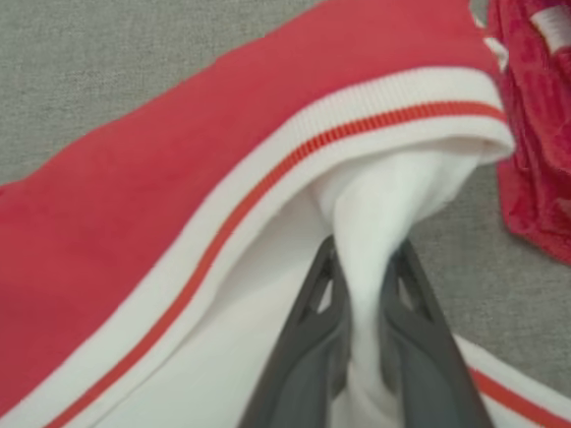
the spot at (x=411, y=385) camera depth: 7 cm
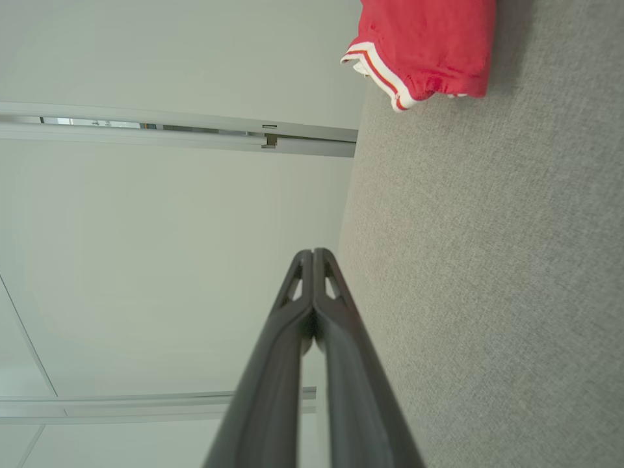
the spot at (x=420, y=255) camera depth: 26 cm
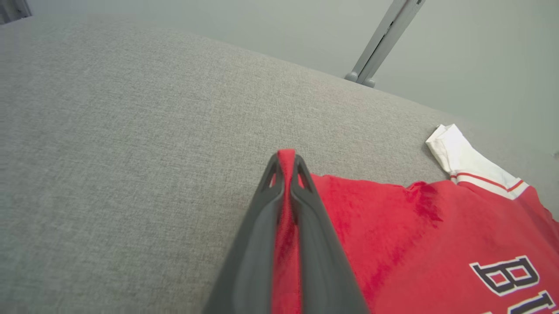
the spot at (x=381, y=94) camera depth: 34 cm
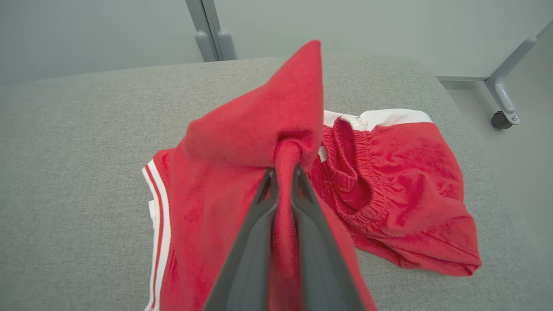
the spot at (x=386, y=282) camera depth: 20 cm
